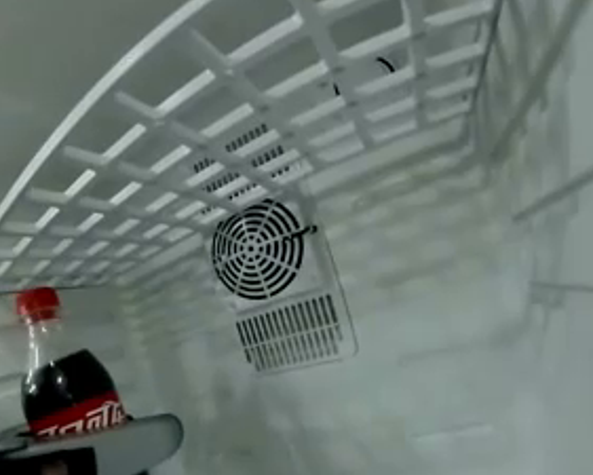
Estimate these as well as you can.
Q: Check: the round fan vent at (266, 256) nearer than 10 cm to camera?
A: No
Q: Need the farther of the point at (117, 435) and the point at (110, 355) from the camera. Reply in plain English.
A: Of the point at (117, 435) and the point at (110, 355), the more remote from the camera is the point at (110, 355).
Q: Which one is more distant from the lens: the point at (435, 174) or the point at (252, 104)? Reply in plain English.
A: Between the point at (435, 174) and the point at (252, 104), the more distant from the lens is the point at (435, 174).
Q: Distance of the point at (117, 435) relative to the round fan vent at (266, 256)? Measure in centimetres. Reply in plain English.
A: Measured point to point, the round fan vent at (266, 256) and the point at (117, 435) are 16 cm apart.
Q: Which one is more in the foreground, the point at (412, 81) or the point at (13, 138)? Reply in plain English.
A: The point at (412, 81) and the point at (13, 138) differ in depth, and the closer of them is the point at (412, 81).
